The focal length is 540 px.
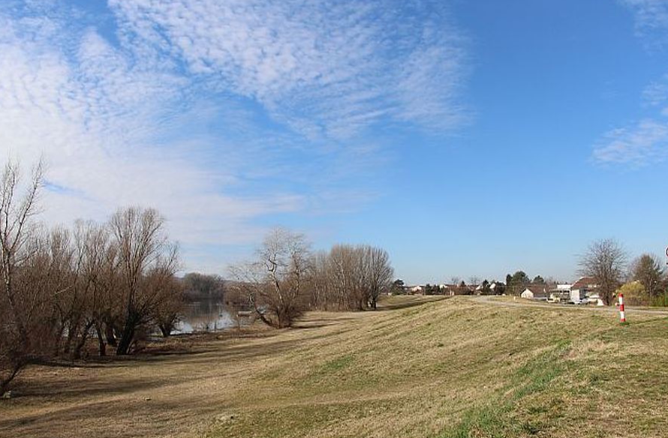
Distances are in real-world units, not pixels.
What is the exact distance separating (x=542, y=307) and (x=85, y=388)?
18.7 metres

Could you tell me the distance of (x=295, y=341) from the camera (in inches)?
1489

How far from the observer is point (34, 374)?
25503 mm

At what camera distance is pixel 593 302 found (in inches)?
1634

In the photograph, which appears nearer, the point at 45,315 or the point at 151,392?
the point at 151,392

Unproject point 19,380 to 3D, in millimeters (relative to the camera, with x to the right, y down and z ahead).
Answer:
(-13586, 6982, 23104)

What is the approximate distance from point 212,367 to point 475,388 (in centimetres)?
1912

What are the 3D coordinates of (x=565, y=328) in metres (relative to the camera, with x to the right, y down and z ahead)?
(6.68, 3.18, 15.67)

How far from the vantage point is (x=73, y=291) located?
3264 centimetres

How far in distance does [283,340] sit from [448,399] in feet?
96.2

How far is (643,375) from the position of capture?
828 cm

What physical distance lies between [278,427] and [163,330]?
39482mm

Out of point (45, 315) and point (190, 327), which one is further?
point (190, 327)

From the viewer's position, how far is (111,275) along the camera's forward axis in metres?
36.4

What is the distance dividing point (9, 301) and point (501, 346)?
65.2ft

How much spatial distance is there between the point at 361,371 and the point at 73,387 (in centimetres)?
1286

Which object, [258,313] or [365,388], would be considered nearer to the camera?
[365,388]

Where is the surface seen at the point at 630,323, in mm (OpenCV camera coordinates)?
(7683, 2721, 14121)

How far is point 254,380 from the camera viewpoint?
2081 centimetres

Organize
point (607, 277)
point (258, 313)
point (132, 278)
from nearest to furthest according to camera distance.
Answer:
point (132, 278) → point (607, 277) → point (258, 313)

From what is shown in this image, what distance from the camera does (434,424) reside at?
9.15m

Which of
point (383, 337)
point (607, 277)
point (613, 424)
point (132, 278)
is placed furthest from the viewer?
point (607, 277)

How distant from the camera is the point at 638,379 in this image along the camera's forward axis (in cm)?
805
